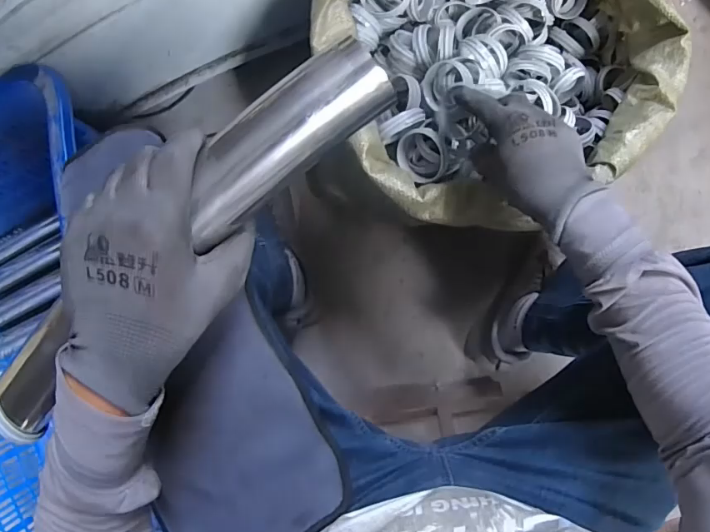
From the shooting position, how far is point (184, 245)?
0.261 meters

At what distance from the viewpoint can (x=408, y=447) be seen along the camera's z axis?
1.518 ft

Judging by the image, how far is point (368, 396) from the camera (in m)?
0.842

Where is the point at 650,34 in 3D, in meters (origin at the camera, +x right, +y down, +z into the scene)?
(0.356, -0.301, 0.519)

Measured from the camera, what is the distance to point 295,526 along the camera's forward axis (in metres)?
0.374

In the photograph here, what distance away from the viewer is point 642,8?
0.511 metres

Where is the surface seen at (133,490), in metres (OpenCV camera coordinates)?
(-0.149, 0.139, 0.287)

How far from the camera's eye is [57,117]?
48.2cm

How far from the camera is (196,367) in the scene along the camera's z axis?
0.355 meters

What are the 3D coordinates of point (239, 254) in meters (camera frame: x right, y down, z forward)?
(-0.071, -0.007, 0.307)

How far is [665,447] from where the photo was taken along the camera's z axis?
1.031 ft

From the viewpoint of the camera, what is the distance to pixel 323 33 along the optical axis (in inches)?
20.08

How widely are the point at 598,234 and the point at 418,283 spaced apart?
0.480 metres

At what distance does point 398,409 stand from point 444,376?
0.096 metres
